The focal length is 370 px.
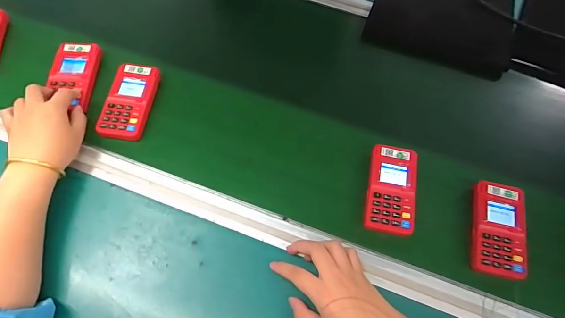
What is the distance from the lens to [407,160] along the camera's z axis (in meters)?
0.51

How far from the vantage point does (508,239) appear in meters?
0.47

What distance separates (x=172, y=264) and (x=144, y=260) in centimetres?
3.7

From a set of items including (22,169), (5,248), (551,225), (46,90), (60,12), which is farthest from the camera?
(60,12)

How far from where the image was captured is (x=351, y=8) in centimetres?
69.5

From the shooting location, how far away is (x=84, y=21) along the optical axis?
1600 mm

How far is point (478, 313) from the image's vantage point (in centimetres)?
44.1

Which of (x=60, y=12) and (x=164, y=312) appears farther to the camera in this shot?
(x=60, y=12)

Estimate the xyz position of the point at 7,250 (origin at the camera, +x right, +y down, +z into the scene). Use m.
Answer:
(-0.299, 0.099, 0.400)

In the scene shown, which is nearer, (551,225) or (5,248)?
(5,248)

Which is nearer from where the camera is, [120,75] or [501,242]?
[501,242]

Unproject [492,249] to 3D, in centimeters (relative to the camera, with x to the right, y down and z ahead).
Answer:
(26.3, 11.3, 46.1)

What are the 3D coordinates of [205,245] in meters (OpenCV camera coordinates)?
(-0.098, 0.109, 0.465)

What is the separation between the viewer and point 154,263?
1.492 ft

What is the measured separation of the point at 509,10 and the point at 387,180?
1.586 feet

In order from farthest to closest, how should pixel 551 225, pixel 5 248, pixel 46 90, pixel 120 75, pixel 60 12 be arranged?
1. pixel 60 12
2. pixel 551 225
3. pixel 120 75
4. pixel 46 90
5. pixel 5 248

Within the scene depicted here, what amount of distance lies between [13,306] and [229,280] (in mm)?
228

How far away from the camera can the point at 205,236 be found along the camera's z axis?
470mm

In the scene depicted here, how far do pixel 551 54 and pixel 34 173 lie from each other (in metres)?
1.00

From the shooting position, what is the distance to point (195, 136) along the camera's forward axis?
55.0 cm

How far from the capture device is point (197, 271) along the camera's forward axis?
17.79 inches

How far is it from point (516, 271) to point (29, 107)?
0.65m

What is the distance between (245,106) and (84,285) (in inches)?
12.19
